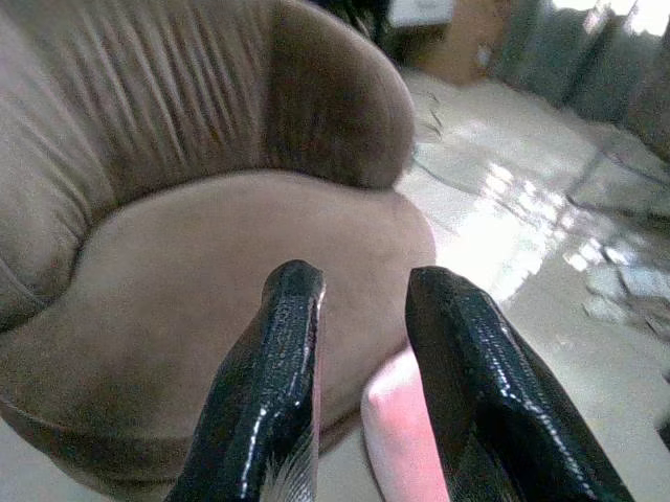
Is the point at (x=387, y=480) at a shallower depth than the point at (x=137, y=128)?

Yes.

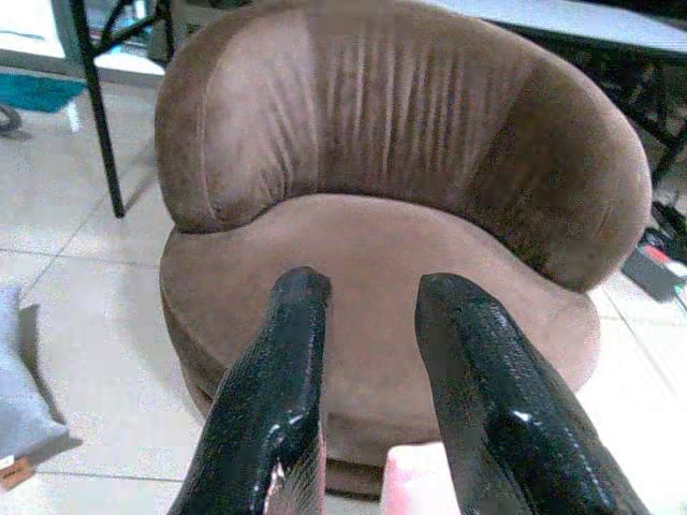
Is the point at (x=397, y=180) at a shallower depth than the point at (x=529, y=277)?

No.

